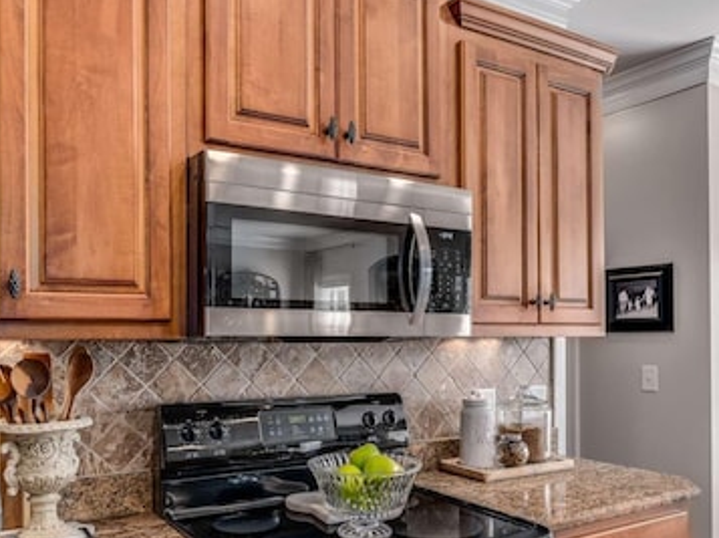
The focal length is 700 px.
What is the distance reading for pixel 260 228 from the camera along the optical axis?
1651 mm

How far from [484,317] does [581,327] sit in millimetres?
463

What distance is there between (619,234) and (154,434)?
2801mm

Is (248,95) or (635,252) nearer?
(248,95)

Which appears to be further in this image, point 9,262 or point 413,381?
point 413,381

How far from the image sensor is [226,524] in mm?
1656

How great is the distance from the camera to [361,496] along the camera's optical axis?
157cm

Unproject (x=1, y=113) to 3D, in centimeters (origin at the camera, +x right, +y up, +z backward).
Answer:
(-72, 31, -143)

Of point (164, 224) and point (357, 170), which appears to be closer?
point (164, 224)

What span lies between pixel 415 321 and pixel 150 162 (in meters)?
0.77

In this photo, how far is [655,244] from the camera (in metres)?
3.59

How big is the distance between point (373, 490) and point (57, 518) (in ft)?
2.38

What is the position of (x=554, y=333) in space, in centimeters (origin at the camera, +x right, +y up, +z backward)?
(65, -22, -234)

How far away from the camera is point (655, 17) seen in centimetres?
317

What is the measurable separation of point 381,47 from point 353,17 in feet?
0.35

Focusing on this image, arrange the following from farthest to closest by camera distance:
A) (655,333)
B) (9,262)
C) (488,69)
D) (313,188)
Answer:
(655,333)
(488,69)
(313,188)
(9,262)

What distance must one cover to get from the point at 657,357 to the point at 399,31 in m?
2.31

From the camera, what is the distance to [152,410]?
1826mm

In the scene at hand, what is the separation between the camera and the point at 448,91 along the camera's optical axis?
7.02ft

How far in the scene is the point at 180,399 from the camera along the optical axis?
1.87 metres

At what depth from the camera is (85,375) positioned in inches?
64.9

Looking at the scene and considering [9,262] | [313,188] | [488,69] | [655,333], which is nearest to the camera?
[9,262]

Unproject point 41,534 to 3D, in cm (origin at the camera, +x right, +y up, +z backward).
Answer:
(-71, -59, -148)
